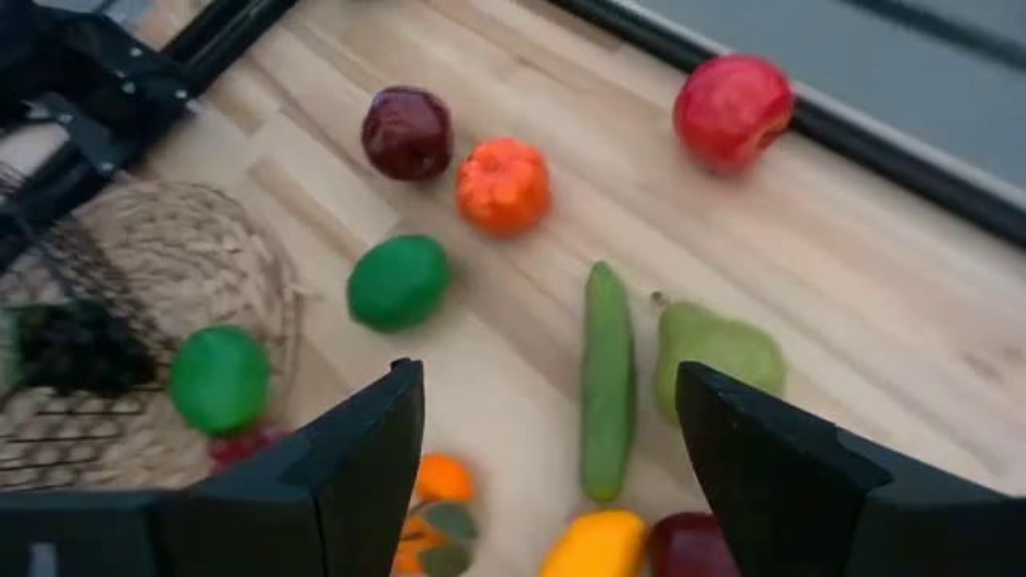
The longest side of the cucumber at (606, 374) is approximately 15.9cm.
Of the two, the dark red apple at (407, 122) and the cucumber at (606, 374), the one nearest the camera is the cucumber.
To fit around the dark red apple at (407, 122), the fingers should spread 7.3cm.
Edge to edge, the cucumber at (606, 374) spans 3.4cm.
